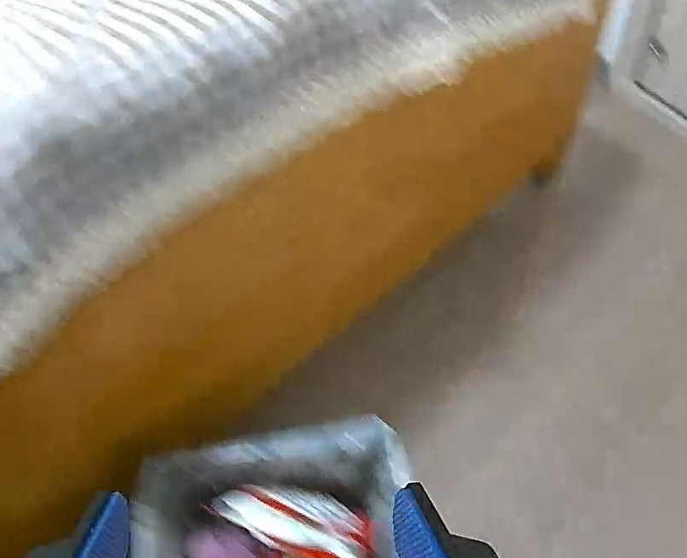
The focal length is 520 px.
- Hey, which is nearer the camera, the beige carpeted floor at [606, 410] or the orange wooden bed at [266, 272]?
= orange wooden bed
- Okay, the spot at pixel [671, 522] versus the spot at pixel [162, 487]: which one's closer to the camera?
= spot at pixel [162, 487]
- Judging from the image, how far is the spot at pixel [162, 487] from the beige carpeted floor at [606, 410]? I need it in centimetres. Number only.
= 54.2
